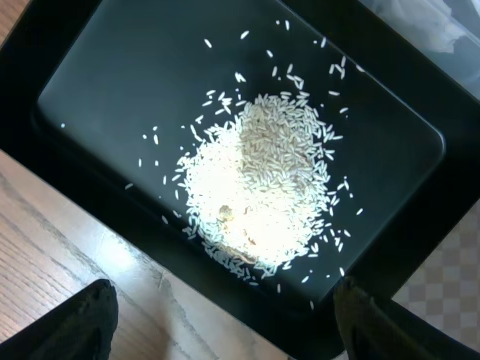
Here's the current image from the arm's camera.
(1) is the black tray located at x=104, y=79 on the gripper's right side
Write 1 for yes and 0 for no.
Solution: 0
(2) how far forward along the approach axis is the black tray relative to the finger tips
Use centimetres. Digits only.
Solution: 15.6
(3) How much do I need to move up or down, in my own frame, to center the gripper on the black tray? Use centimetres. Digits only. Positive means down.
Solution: -3.7
